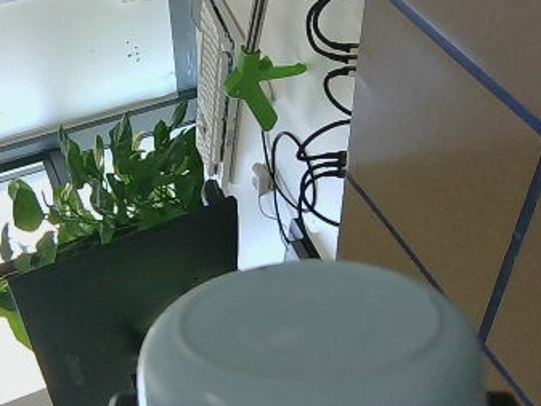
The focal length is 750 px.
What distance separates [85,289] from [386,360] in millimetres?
923

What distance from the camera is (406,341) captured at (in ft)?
0.38

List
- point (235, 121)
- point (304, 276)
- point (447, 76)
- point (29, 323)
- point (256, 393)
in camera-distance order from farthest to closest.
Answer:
point (235, 121)
point (29, 323)
point (447, 76)
point (304, 276)
point (256, 393)

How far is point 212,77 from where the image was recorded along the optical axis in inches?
52.08

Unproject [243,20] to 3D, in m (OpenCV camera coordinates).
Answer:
(-0.043, -0.289, 1.165)

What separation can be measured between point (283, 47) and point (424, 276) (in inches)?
17.60

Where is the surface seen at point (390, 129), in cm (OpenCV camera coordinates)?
(11.2, -6.9, 69.4)

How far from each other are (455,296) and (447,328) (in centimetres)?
59.1

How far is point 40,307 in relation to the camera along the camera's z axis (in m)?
0.98

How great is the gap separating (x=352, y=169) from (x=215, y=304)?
0.68m

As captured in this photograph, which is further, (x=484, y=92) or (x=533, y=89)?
(x=484, y=92)

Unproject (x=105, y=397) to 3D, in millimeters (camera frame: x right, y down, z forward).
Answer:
(-265, 311, 1214)

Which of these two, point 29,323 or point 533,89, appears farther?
point 29,323

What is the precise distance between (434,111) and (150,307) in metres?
0.61

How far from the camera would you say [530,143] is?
0.52 m

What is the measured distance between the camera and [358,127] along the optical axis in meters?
0.76

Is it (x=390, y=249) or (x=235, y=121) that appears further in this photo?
(x=235, y=121)

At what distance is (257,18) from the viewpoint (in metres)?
0.90

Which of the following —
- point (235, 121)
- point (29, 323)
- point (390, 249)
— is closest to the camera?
point (390, 249)

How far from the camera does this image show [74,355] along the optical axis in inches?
42.85

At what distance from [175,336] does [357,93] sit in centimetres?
63.2

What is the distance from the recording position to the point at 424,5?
58.2 centimetres

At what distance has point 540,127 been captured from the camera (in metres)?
0.51
